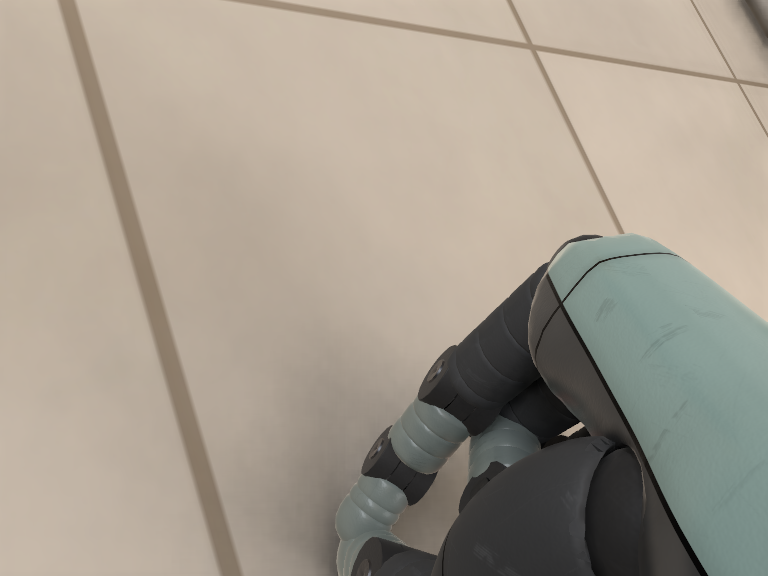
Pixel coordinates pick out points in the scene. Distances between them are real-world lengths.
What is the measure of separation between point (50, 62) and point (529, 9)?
251mm

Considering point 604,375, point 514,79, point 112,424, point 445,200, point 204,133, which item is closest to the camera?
point 604,375

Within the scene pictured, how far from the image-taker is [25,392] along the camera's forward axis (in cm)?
16.1

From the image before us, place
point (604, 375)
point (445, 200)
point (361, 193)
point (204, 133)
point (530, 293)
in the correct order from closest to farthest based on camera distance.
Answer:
point (604, 375) < point (530, 293) < point (204, 133) < point (361, 193) < point (445, 200)

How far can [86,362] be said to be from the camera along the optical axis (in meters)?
0.171

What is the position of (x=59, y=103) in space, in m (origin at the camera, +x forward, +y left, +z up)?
(0.196, 0.087, 0.050)

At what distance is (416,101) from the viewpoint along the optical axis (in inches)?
11.23

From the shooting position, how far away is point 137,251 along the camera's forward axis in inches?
7.50

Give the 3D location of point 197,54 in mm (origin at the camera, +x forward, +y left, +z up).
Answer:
(232, 59, 74)

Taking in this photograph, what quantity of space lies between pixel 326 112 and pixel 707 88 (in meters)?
0.312

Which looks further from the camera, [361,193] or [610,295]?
[361,193]

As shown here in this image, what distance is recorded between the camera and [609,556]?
91 millimetres

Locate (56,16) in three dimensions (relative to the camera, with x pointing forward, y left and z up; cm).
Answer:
(20.8, 9.3, 7.7)

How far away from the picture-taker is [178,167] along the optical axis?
209 millimetres

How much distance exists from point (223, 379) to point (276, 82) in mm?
109

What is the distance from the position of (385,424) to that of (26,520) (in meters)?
0.096

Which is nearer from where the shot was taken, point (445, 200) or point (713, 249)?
point (445, 200)

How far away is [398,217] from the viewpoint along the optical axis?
0.251 metres

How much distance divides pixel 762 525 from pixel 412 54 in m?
0.255

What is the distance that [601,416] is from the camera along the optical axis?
4.12 inches

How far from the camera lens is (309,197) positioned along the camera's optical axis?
9.15 inches

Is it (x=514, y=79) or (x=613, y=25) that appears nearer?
(x=514, y=79)

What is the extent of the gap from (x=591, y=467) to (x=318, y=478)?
0.108 m
